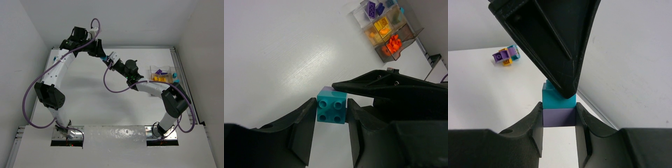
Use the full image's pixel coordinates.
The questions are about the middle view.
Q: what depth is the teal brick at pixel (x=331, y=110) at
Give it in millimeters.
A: Roughly 148 millimeters
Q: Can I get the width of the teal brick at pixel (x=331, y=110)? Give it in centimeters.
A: Roughly 3.1 centimeters
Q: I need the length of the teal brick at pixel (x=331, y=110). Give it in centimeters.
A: Roughly 4.4 centimeters
